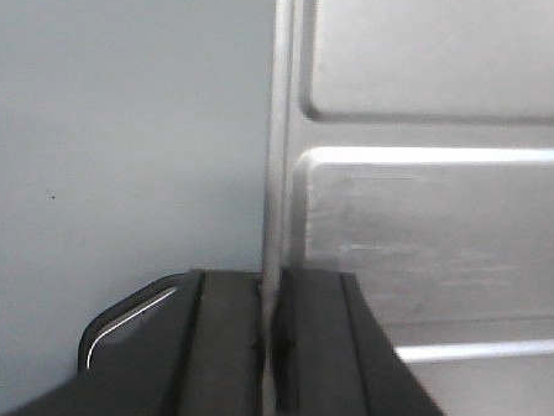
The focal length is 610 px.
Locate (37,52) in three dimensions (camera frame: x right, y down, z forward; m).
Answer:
(-0.350, -0.227, 0.882)

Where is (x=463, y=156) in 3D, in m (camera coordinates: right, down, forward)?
(0.041, -0.011, 0.135)

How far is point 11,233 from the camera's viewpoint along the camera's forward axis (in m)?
0.929

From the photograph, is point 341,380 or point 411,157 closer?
point 341,380

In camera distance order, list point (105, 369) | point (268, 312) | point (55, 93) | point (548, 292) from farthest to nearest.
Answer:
1. point (55, 93)
2. point (548, 292)
3. point (268, 312)
4. point (105, 369)

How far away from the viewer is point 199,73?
89.7cm

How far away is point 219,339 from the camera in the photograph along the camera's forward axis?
0.090 meters

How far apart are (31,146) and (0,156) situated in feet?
0.150

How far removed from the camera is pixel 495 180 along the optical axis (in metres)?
0.138

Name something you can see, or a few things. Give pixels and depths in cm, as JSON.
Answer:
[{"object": "silver tray", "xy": [471, 224], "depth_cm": 13.9}]

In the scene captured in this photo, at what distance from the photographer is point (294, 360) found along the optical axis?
83 millimetres

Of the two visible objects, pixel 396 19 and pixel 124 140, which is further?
pixel 124 140

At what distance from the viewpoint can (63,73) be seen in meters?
0.905

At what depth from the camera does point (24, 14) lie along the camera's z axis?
2.879 ft

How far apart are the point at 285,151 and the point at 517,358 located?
75 millimetres

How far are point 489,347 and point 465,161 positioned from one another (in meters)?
0.045

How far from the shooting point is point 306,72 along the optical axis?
0.126 metres

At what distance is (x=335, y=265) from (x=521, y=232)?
0.142 ft
